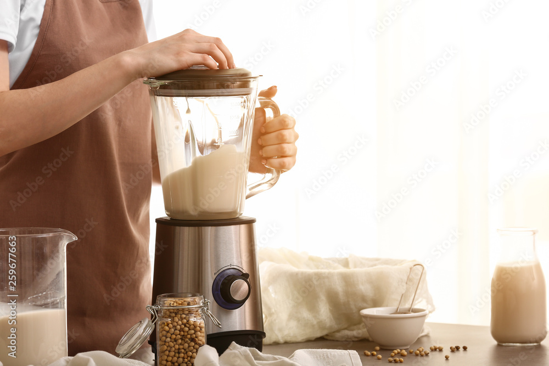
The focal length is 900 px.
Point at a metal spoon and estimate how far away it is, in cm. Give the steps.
Location: (414, 293)
Endpoints: (401, 313), (420, 263)
Apparent span = sqrt((420 - 401)^2 + (313 - 263)^2) = 53 px
Real span ≈ 8.1 cm
Depth = focal length * real span / apparent span = 900 * 8.1 / 53 = 137.5 cm
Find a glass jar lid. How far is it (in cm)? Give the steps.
Location: (202, 82)
Endpoints: (144, 83), (258, 77)
Apparent span = sqrt((258 - 144)^2 + (83 - 77)^2) = 114 px
Real span ≈ 15.6 cm
Depth = focal length * real span / apparent span = 900 * 15.6 / 114 = 123.2 cm
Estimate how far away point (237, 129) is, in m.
1.29
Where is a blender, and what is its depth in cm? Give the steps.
Location: (209, 196)
Endpoints: (199, 66), (220, 352)
Apparent span = sqrt((220 - 199)^2 + (352 - 66)^2) = 287 px
Real span ≈ 39.1 cm
Depth = focal length * real span / apparent span = 900 * 39.1 / 287 = 122.6 cm
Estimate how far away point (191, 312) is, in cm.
112.0
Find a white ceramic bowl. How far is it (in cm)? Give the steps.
Location: (393, 326)
Endpoints: (364, 323), (423, 327)
Apparent span = sqrt((423 - 364)^2 + (327 - 323)^2) = 59 px
Real span ≈ 8.4 cm
Depth = focal length * real span / apparent span = 900 * 8.4 / 59 = 128.1 cm
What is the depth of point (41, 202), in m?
1.35
